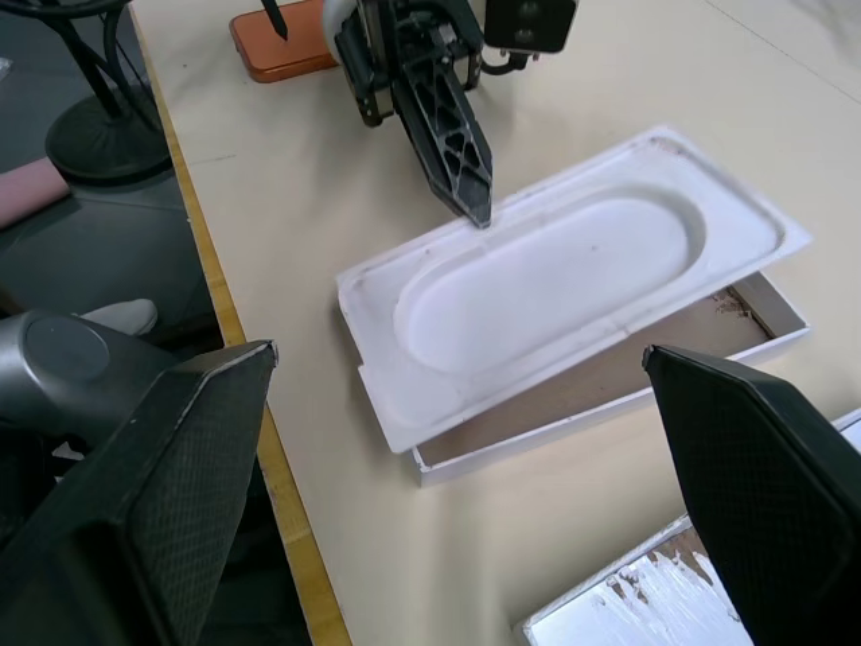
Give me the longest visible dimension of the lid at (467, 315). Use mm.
~185 millimetres.

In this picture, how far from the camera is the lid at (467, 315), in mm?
~222 millimetres.

